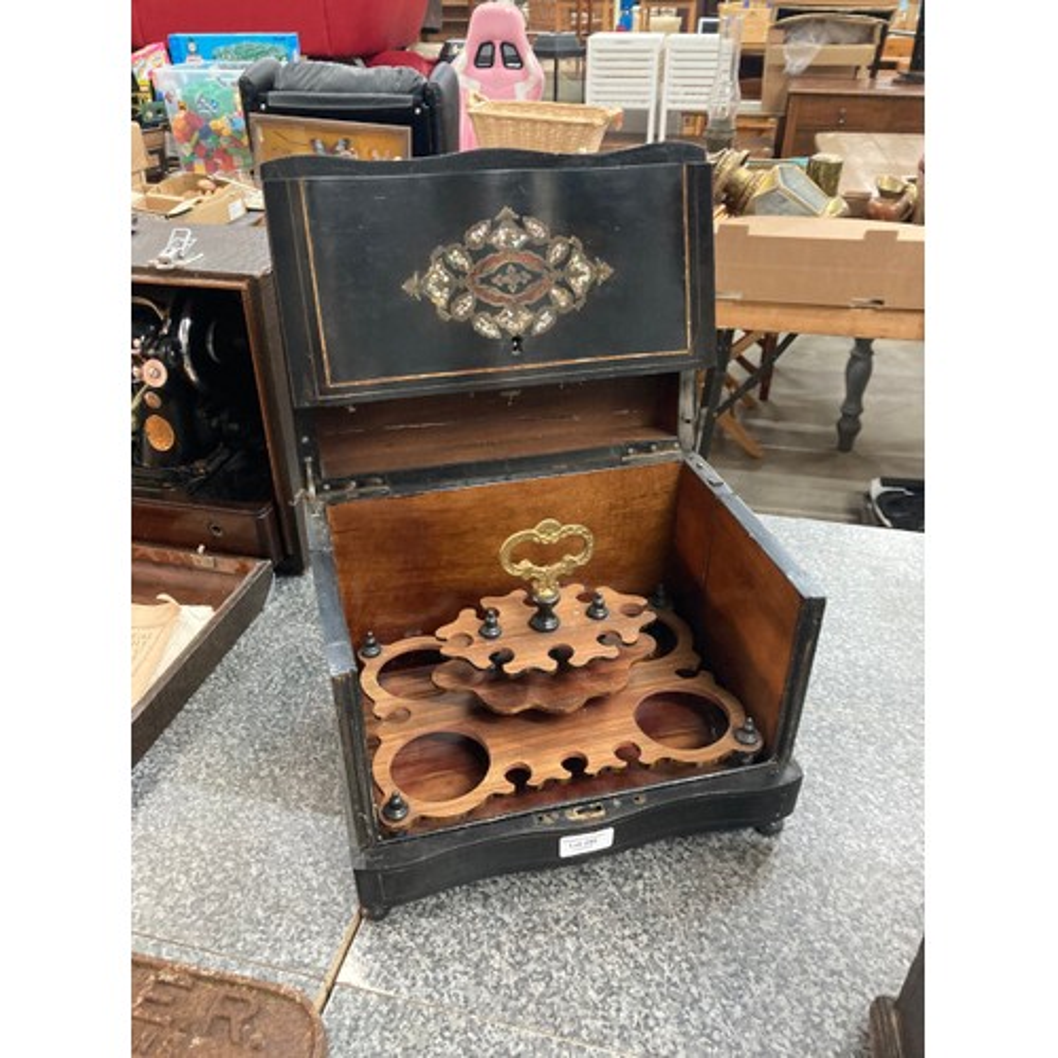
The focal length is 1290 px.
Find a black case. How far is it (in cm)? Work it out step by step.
Location: (517, 455)
Edges: (447, 157), (618, 849)
Size in pixels = sqrt((618 - 447)**2 + (849 - 157)**2) = 713 px
Actual size ~ 50.4 cm
Distance from the camera = focal length * actual size / size in pixels = 1290 * 50.4 / 713 = 91.2 cm
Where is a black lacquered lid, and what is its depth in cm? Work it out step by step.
Location: (489, 271)
Edges: (278, 280), (709, 259)
Size in pixels = sqrt((709 - 278)**2 + (280 - 259)**2) = 432 px
Actual size ~ 30.2 cm
Distance from the camera = focal length * actual size / size in pixels = 1290 * 30.2 / 432 = 90.2 cm
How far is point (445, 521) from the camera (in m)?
0.938
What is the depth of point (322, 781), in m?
0.922
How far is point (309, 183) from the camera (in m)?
0.862
